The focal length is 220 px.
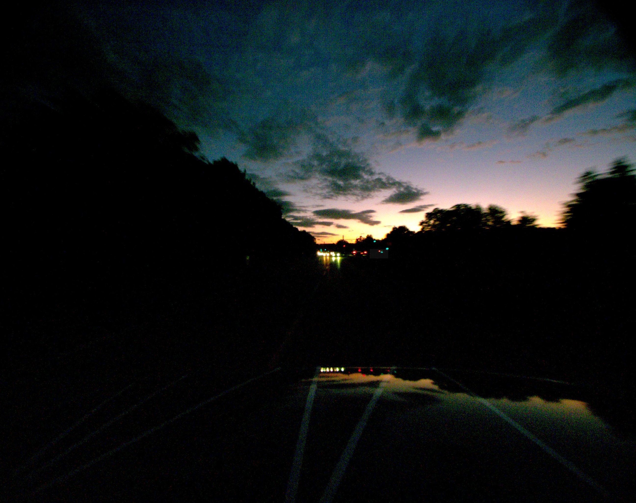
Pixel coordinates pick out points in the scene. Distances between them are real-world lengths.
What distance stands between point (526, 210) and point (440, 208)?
58.0 feet

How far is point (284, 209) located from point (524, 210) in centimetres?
5331

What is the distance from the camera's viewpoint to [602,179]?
23.8 m

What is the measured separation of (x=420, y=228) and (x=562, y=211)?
28.2 m

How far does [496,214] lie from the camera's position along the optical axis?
4714 centimetres

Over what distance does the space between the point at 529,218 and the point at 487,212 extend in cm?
816

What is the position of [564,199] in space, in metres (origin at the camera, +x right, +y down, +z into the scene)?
(32.03, -7.07, 29.17)

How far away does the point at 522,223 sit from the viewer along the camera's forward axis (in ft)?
138

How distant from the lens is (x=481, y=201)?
5291 centimetres

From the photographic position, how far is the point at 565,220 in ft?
104

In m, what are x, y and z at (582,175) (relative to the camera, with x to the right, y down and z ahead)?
(30.11, -8.95, 25.55)

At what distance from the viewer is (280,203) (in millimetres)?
63039

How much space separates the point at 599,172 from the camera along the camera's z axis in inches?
978

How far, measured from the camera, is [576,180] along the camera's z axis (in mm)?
25979

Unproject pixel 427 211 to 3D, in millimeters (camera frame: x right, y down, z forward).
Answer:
(28960, -11436, 59853)

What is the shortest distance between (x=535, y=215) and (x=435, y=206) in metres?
21.3

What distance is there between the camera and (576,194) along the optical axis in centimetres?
2586

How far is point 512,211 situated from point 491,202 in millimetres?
4941
